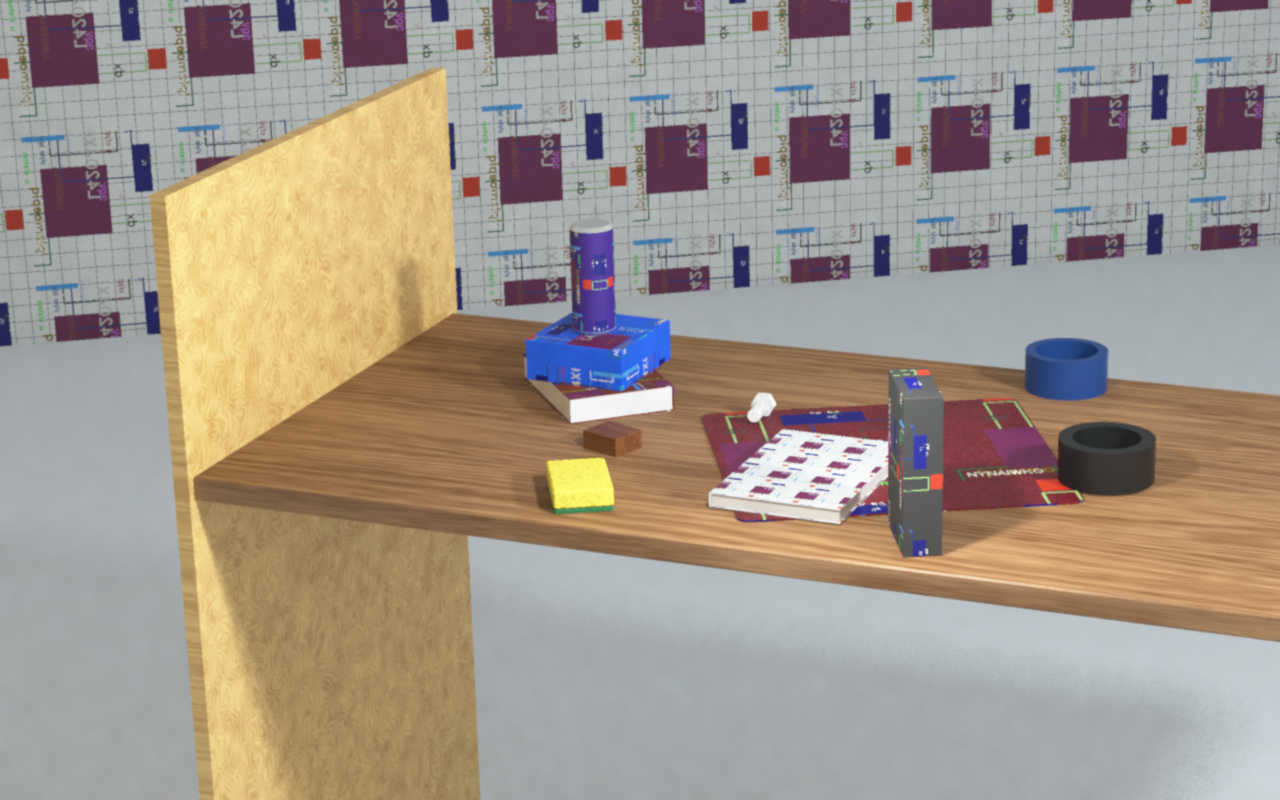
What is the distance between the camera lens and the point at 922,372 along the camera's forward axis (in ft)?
9.71

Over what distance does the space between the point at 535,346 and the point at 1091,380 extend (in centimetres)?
67.0

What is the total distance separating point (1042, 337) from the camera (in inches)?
252.87

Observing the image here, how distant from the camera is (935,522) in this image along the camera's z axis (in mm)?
2926

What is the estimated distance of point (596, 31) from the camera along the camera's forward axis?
659.6cm

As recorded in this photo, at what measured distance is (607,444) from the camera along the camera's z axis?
3.25 metres

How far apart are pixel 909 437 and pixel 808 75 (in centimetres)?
392.1

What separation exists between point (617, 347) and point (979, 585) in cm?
66.8

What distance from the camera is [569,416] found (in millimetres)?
3368

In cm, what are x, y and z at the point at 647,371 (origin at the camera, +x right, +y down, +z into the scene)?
(0.9, -3.5, 343.5)

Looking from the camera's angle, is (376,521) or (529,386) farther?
(529,386)

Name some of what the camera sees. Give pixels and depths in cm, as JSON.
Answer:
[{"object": "box", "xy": [598, 353], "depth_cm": 337.4}]

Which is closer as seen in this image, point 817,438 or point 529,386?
point 817,438

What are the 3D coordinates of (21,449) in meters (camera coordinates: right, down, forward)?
(-1.284, 0.103, 5.871)

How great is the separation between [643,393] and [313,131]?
1.663 ft

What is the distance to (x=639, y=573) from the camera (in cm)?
514.2

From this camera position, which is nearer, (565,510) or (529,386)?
(565,510)

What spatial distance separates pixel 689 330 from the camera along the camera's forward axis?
21.461ft
